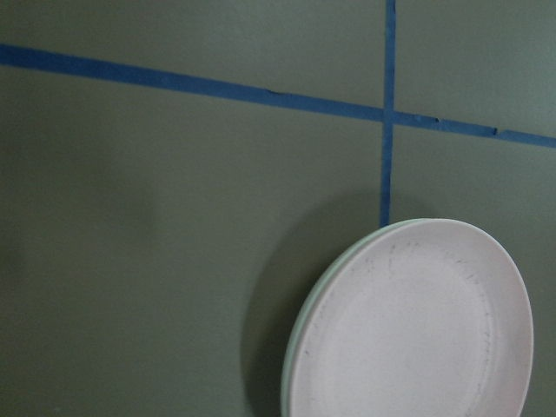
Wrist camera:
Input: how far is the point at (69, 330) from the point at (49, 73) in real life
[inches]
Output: 5.4
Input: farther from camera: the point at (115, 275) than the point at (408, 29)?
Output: No.
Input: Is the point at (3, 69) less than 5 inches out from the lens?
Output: No.
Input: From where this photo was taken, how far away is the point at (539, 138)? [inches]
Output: 15.3
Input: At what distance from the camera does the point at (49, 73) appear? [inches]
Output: 8.2
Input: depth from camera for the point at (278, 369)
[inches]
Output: 10.9
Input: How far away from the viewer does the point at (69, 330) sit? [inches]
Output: 8.6
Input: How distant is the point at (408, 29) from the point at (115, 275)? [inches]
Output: 10.7
